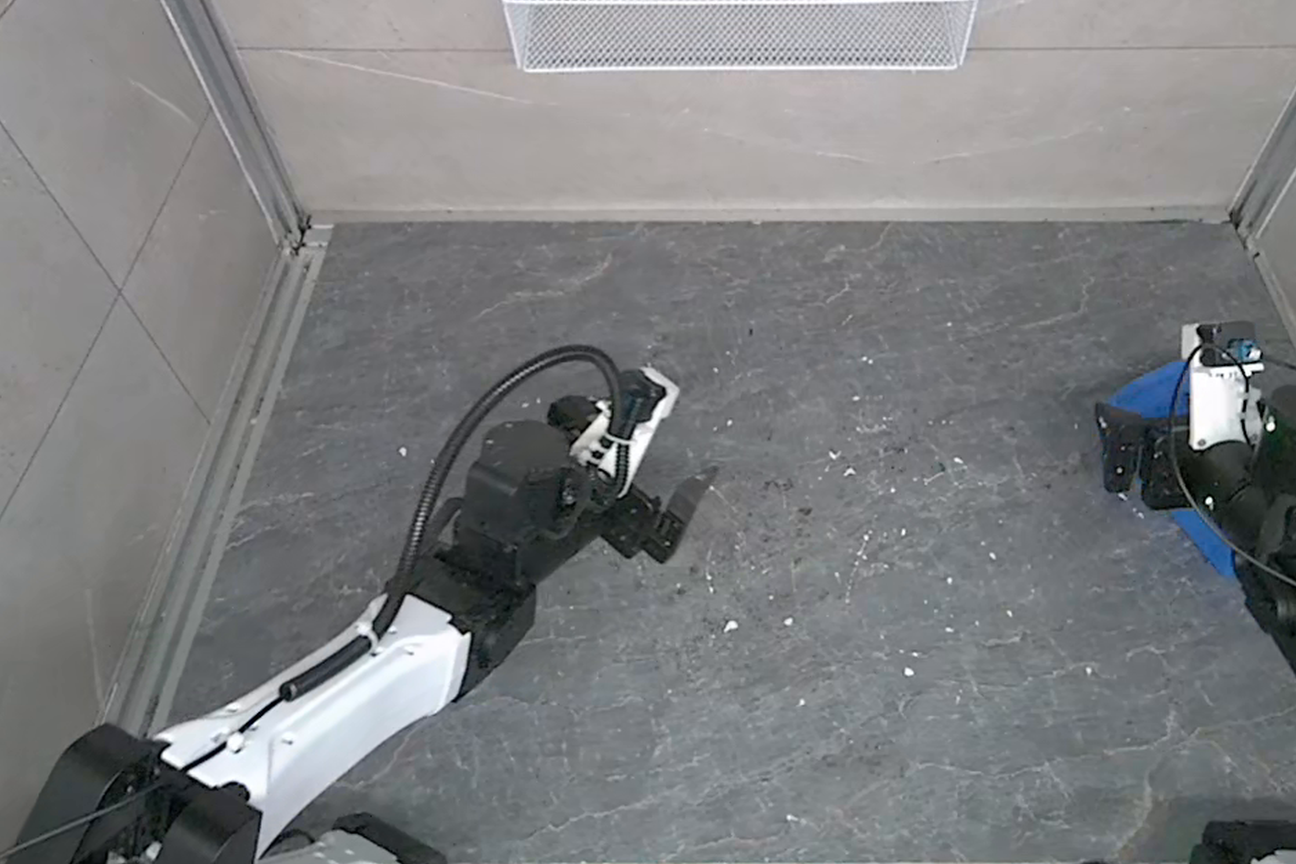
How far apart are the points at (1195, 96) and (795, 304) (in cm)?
51.0
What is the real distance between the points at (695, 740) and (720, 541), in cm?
18.1
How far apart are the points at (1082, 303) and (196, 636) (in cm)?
97.1
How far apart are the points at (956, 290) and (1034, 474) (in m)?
0.25
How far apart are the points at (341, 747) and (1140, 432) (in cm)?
57.8
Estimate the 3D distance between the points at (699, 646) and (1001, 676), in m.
0.27
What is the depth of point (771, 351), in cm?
110.8
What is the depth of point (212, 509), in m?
1.01
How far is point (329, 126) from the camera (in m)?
1.17
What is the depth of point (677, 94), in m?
1.15
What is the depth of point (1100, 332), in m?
1.13
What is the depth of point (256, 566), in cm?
94.2
